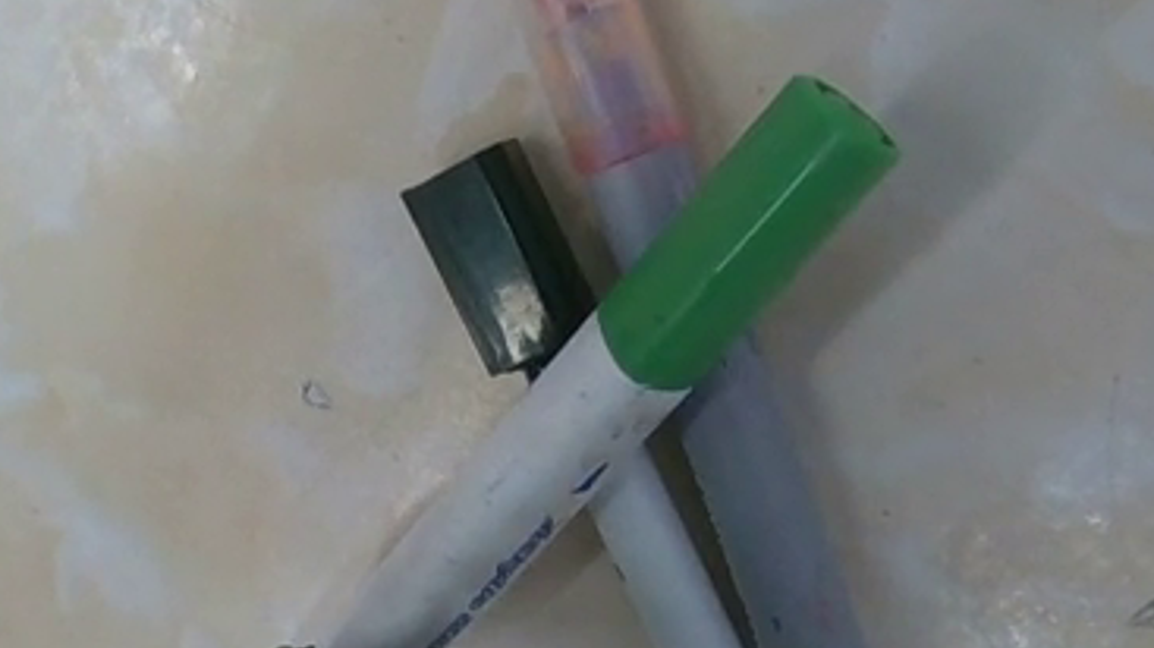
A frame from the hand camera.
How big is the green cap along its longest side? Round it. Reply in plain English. 3 cm.
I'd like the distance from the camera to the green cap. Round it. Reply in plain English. Roughly 11 cm.
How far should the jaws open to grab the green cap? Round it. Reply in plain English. Roughly 1 cm.
